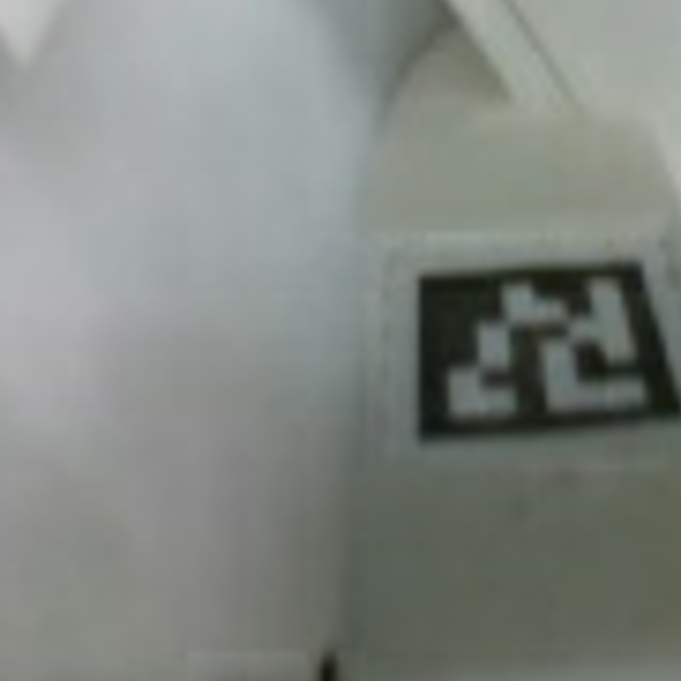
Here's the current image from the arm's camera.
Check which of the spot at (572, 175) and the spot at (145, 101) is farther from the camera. The spot at (145, 101).
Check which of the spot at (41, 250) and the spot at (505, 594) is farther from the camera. The spot at (41, 250).
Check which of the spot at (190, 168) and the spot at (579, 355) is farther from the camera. The spot at (190, 168).
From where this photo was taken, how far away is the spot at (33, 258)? 15.0 centimetres.
